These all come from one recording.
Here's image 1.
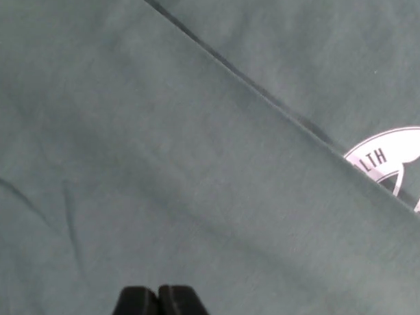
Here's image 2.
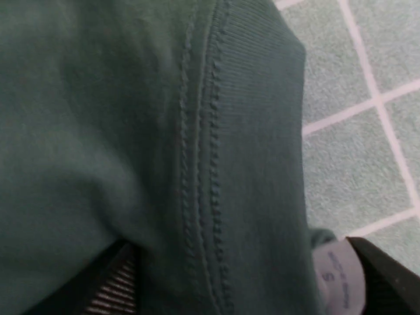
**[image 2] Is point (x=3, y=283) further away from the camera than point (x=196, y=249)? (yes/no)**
Yes.

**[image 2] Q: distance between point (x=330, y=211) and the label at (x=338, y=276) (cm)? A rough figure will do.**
4

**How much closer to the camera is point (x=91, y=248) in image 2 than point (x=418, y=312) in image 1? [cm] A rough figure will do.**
16

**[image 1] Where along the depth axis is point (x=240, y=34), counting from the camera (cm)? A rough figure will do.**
26

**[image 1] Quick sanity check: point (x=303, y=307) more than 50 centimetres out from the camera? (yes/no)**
No.

